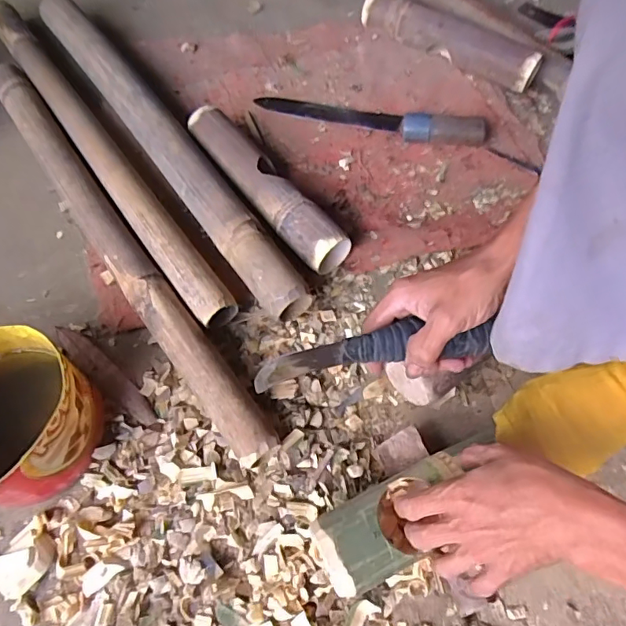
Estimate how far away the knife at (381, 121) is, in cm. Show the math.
Edges: (257, 105), (488, 127)
True size across the line of sight ≈ 32.4 cm
Size in the image = √((488 − 257)² + (127 − 105)²) = 232 px
Focal length ≈ 500 px
Depth = focal length × true size / size in the image = 500 × 32.4 / 232 = 69.8 cm
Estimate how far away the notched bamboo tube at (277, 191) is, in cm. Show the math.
Edges: (191, 113), (342, 264)
True size across the line of sight ≈ 26.5 cm
Size in the image = √((342 − 191)² + (264 − 113)²) = 214 px
Depth = focal length × true size / size in the image = 500 × 26.5 / 214 = 61.9 cm
